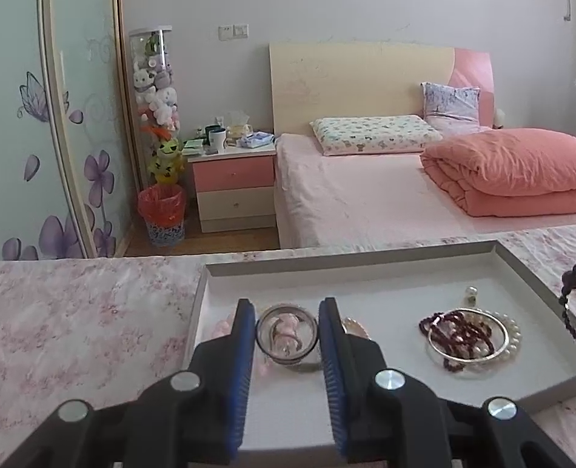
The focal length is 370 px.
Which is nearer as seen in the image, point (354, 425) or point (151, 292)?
point (354, 425)

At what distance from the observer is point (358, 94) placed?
81.18 inches

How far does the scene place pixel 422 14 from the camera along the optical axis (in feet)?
6.340

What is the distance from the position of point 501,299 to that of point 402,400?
329mm

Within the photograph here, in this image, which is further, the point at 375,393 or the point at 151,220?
the point at 151,220

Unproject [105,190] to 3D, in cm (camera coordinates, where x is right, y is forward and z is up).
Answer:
(-91.3, 169.6, 21.3)

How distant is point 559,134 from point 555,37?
5.378ft

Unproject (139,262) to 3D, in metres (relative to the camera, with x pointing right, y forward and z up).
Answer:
(-0.182, 0.431, -0.036)

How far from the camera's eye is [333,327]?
0.327ft

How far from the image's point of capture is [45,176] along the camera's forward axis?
3.839ft

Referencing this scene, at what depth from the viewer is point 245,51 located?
6.455 feet

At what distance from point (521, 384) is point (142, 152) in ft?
6.874

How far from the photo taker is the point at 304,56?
1.955 metres

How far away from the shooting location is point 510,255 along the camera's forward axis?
0.350 metres

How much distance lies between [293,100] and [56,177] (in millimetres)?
1347

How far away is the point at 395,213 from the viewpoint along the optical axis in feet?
4.019

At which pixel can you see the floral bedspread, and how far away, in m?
[4,358], 0.270 m

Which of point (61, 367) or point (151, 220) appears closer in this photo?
point (61, 367)
